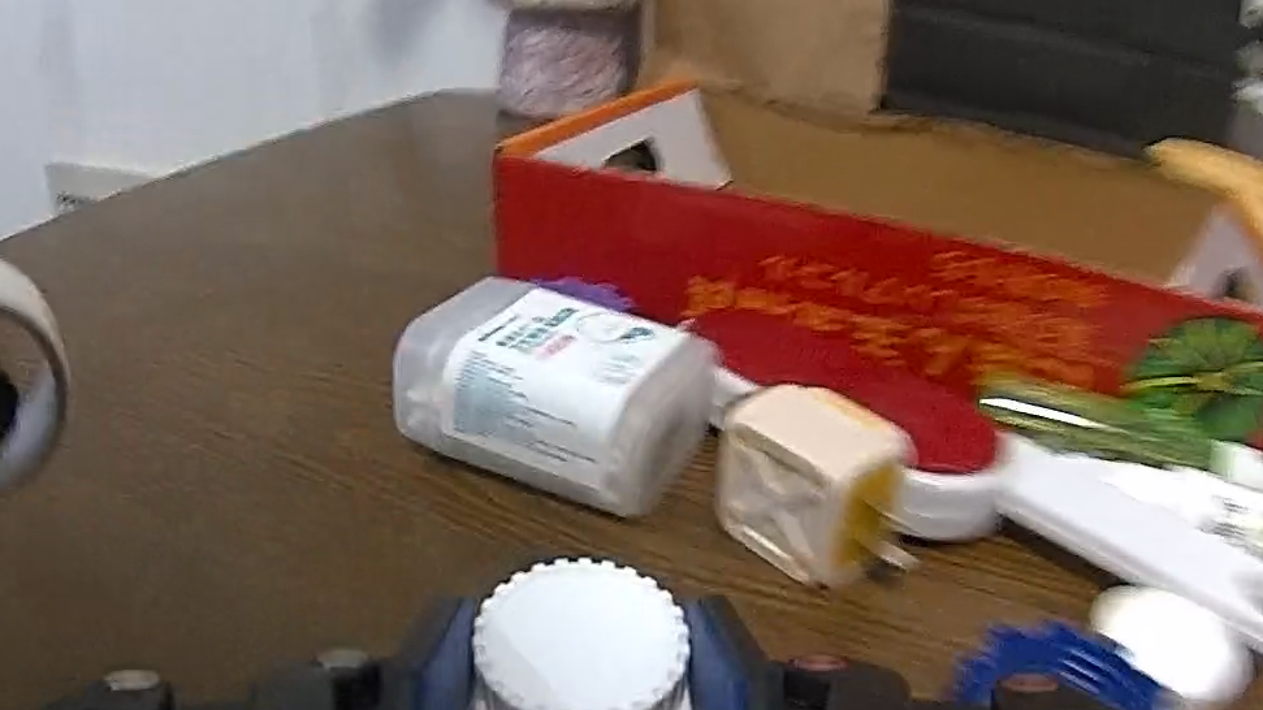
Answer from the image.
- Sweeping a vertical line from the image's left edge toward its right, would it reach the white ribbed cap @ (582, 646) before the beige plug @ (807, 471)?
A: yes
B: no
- A
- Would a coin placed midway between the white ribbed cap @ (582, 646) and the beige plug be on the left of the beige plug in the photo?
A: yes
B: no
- A
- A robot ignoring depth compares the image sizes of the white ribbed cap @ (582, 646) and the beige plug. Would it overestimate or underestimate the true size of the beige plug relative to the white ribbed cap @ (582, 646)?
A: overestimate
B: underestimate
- B
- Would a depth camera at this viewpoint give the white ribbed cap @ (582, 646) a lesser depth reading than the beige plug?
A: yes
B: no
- A
